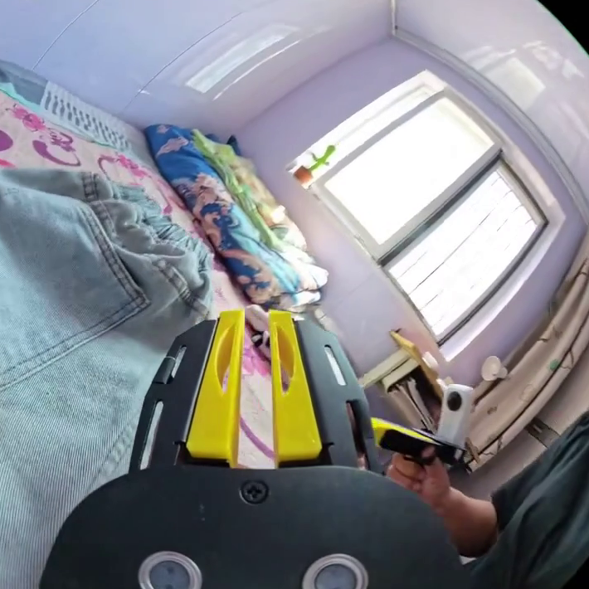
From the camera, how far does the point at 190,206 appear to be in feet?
2.275

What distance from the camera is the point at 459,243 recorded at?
1.285 m

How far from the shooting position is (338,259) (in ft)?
4.102

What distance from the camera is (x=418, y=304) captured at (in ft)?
4.454

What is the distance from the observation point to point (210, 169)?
0.809m

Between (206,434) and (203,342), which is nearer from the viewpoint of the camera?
(206,434)

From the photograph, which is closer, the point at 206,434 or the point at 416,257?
the point at 206,434

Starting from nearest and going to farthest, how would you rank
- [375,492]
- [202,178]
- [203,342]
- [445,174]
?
[375,492] < [203,342] < [202,178] < [445,174]

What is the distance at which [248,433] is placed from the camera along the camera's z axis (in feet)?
0.827

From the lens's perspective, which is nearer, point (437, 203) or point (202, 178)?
point (202, 178)

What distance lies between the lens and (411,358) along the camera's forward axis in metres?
0.848

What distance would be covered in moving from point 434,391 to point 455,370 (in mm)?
497

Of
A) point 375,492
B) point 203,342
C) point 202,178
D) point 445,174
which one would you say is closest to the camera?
point 375,492

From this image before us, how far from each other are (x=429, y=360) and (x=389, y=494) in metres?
0.994

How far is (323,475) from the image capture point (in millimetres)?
47

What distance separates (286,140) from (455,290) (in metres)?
1.415

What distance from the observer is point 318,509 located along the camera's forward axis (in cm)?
3.9

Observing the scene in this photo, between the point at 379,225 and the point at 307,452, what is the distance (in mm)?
1415

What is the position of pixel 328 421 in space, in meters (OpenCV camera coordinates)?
(0.012, 0.041, 0.068)

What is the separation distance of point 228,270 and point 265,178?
949mm

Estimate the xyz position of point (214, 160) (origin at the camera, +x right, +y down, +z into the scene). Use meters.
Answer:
(-0.320, -0.576, 0.862)

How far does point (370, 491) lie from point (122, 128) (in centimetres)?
127.0

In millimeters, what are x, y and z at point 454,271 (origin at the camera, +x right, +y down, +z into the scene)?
(1019, -157, 1307)
